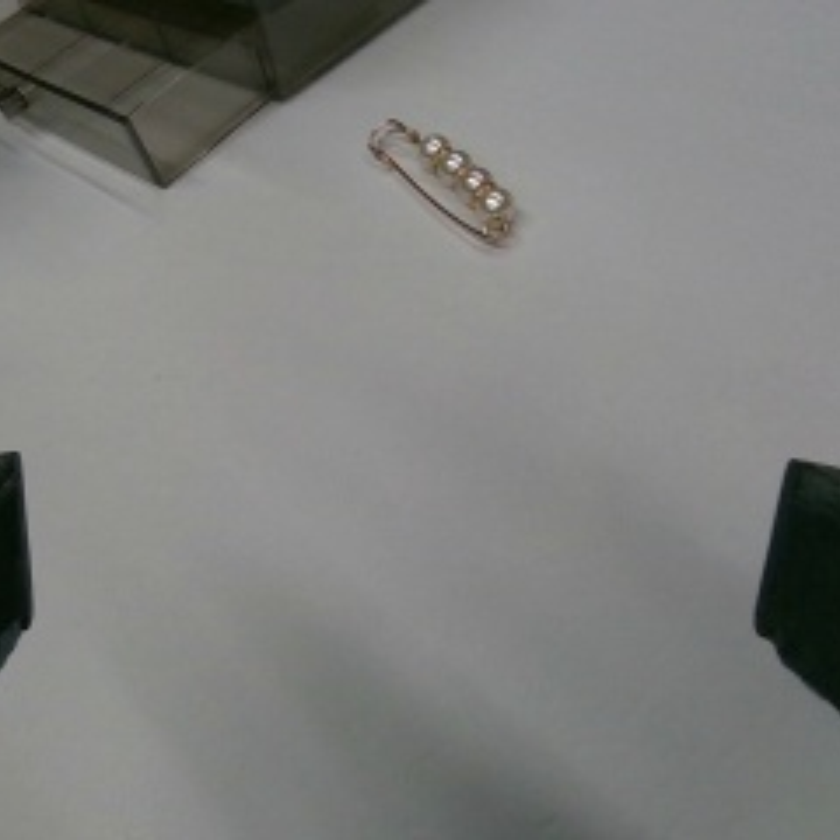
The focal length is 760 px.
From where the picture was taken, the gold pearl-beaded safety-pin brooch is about 9.6 in away.
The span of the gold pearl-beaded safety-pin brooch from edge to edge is 0.7 in.
